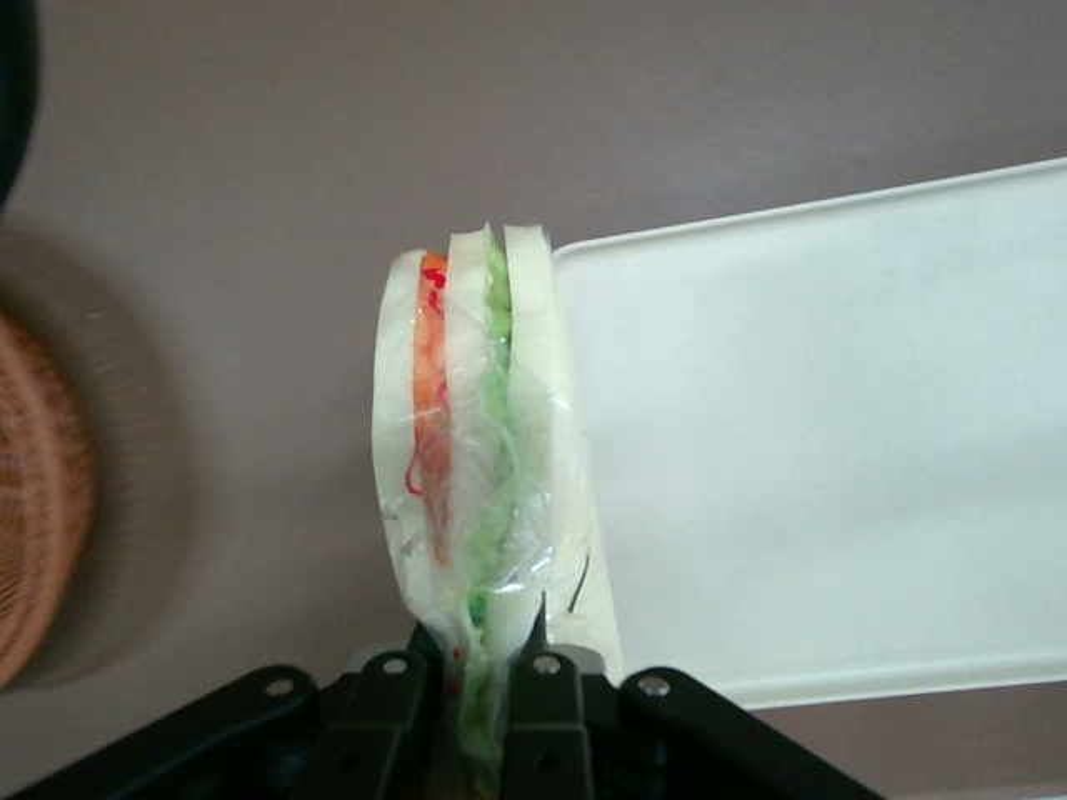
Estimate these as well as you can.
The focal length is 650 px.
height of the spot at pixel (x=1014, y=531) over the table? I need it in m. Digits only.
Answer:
0.000
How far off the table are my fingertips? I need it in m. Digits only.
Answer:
0.194
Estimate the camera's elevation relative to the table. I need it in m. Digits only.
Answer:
0.346
